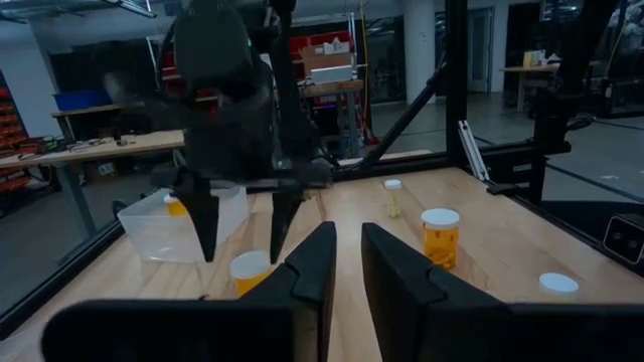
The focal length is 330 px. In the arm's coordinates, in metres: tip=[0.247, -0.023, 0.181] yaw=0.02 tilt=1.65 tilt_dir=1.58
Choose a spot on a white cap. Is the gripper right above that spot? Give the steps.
White cap: at (441, 219)
Where the gripper would land: below the image
Gap right in the image ≈ 0.119 m
Gap up in the image ≈ 0.270 m
Image right, in the arm's axes = (cos(yaw), sin(yaw)) = (cos(0.02), sin(0.02)) = (1.000, 0.020)
Image up, in the arm's axes = (-sin(yaw), cos(yaw)) = (-0.020, 1.000)
Move = gap right × image right + gap up × image up = 0.119 × (1.000, 0.020) + 0.270 × (-0.020, 1.000) = (0.114, 0.272) m
Target = tip + move = (0.247, -0.023) + (0.114, 0.272) = (0.361, 0.249) m
Distance to move = √(0.114² + 0.272²) = 0.295 m
Lined up (within 0.02 m)? 0.295 ≥ 0.02, so no
